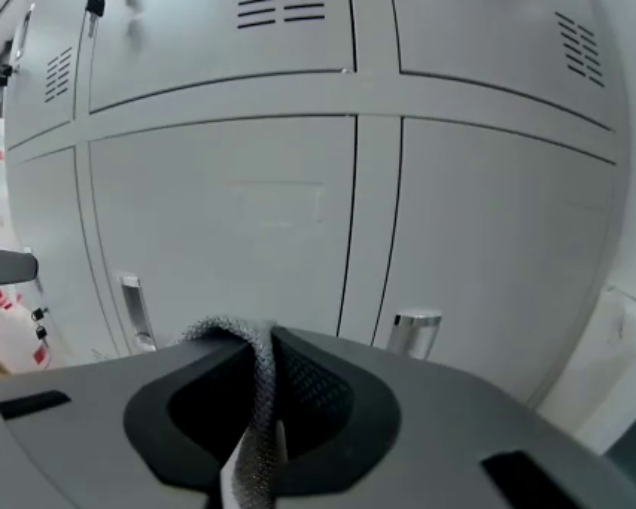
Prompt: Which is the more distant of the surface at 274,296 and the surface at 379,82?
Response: From the camera's viewpoint, the farther of the surface at 274,296 and the surface at 379,82 is the surface at 274,296.

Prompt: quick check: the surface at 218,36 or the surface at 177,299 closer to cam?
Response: Between the surface at 218,36 and the surface at 177,299, the one closer to the camera is the surface at 218,36.

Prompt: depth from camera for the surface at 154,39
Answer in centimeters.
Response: The distance between the lens and the surface at 154,39 is 10.5 cm.

